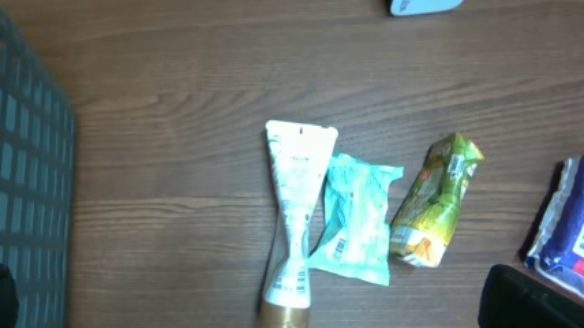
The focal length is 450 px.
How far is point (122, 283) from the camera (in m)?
0.47
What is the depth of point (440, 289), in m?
0.46
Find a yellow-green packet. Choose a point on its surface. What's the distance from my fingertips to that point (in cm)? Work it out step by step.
Where the fingertips would meet: pixel (236, 289), depth ≈ 9.5 cm
Yellow-green packet: pixel (425, 220), depth ≈ 42.4 cm
Forward = object depth - fingertip depth = 42.4 - 9.5 = 32.9 cm
Right of the fingertips ≈ 17.8 cm
Down from the fingertips ≈ 5.1 cm
Straight-line distance = √(forward² + right² + down²) = √(32.9² + 17.8² + 5.1²) = 37.8 cm
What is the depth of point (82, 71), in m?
0.54
